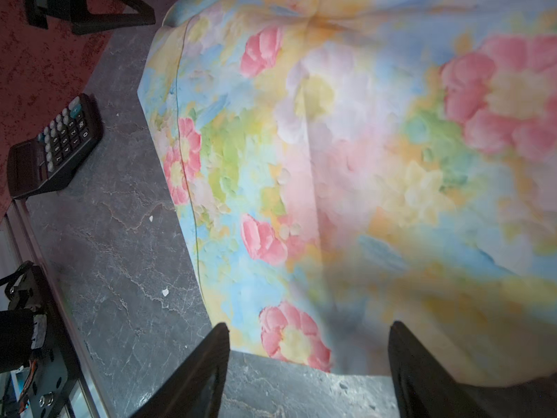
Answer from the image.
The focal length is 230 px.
Query: Up or down, and how much, to bring the fingers in line with the floral skirt in the wrist camera picture?
Result: Up by 6.0 centimeters
Query: Which way, and how far, should the hand shift sideways to be centered on the floral skirt?
Result: Right by 4.2 centimeters
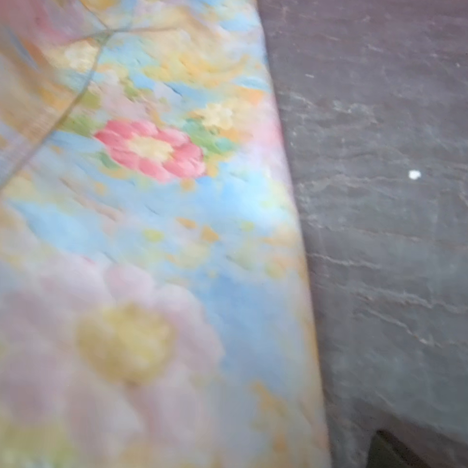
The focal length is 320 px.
Query: Up or down, and how much, to bring the fingers in line with the cloth at (122, 217) in the wrist camera picture?
Result: Up by 4.7 centimeters
Query: Which way, and how far, should the hand shift sideways to be centered on the cloth at (122, 217)?
Result: Left by 3.4 centimeters
